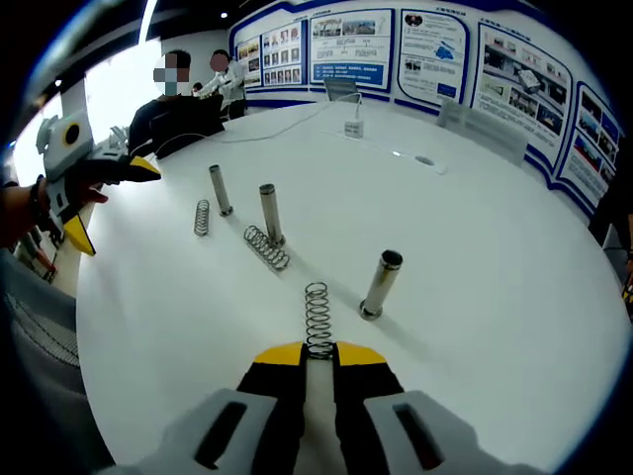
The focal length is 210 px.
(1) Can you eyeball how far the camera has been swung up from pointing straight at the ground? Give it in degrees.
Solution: 46
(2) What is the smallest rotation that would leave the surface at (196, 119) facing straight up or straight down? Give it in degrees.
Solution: 79
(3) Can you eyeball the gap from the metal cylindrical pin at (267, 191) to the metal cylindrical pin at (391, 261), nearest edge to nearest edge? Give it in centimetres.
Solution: 8.6
